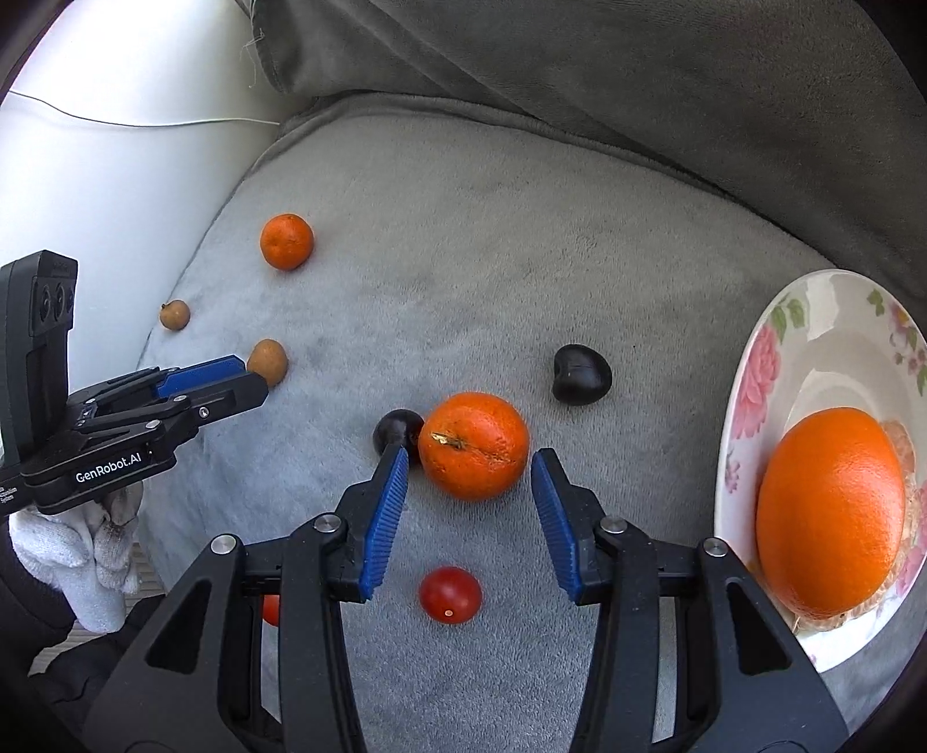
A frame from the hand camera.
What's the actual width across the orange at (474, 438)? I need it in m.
0.039
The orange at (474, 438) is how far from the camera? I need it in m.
0.119
